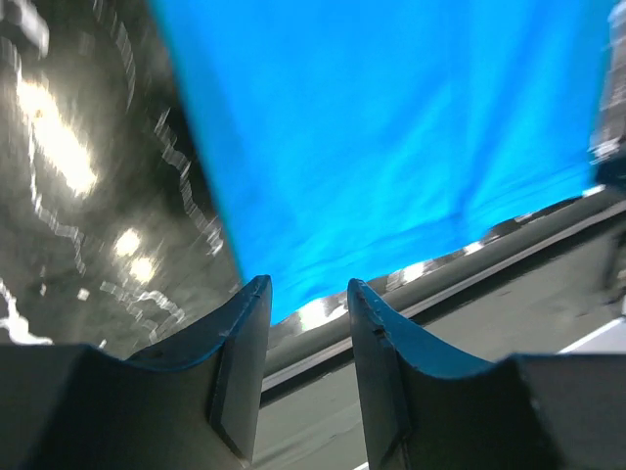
[request] How far must you still advance to be level with the blue cloth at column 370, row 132?
[reply] Approx. 76 mm.
[request] Which way is the blue cloth from the gripper, left or right?
[reply] Looks like right.
